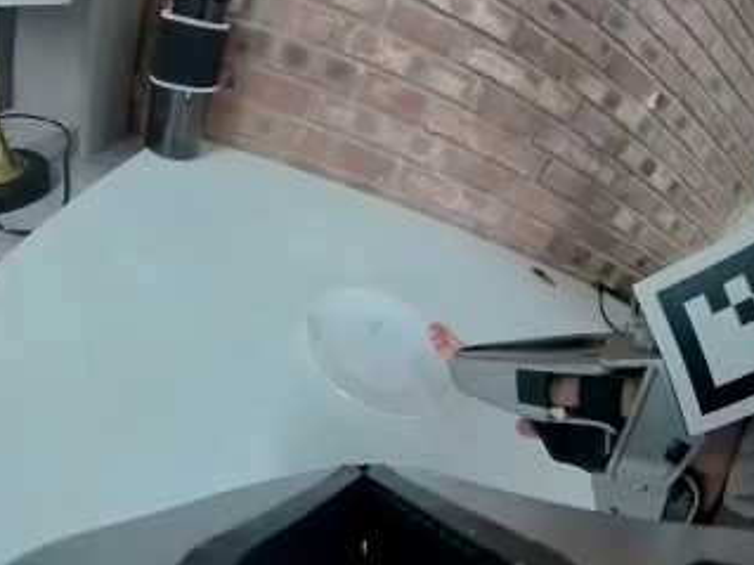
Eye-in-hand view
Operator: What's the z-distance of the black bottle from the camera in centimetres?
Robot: ~36.4 centimeters
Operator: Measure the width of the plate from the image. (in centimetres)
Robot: ~14.7 centimeters
